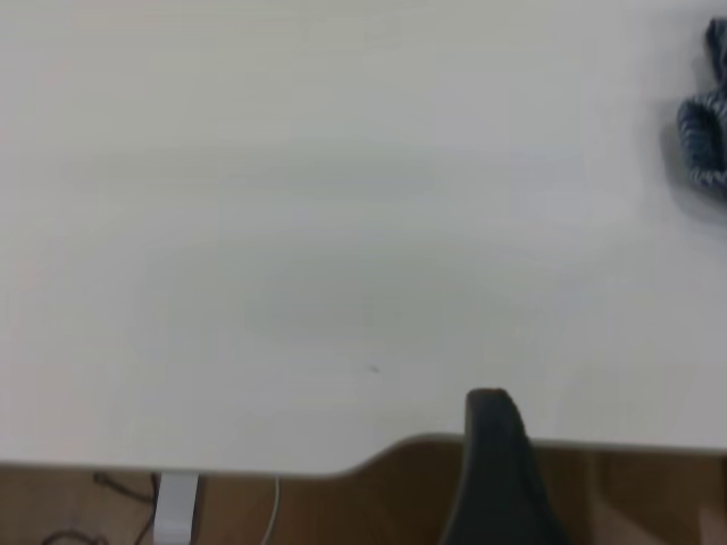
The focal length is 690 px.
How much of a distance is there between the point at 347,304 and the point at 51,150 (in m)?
0.230

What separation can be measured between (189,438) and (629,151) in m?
0.330

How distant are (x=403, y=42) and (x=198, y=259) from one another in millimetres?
216

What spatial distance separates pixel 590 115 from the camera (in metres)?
0.475

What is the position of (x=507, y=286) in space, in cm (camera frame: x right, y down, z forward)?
(8.4, 0.4, 43.3)

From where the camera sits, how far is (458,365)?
16.18 inches

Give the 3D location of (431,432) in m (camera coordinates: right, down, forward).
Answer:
(0.034, 0.087, 0.396)

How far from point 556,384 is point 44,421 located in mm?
292

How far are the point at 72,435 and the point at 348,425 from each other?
154 mm

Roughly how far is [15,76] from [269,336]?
10.83 inches

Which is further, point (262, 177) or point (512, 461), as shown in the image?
point (262, 177)

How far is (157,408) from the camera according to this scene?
398 millimetres

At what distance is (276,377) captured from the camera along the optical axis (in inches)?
16.01

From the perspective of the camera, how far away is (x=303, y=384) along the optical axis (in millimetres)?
405

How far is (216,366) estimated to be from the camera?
0.409 meters

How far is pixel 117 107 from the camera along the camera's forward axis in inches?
19.09

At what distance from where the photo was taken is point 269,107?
0.483 metres

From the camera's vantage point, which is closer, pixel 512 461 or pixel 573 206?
pixel 512 461

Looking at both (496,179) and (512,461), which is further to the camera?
(496,179)

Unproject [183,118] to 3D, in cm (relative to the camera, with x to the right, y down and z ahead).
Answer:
(-12.9, -11.1, 48.1)

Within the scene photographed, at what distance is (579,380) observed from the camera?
40.6 centimetres
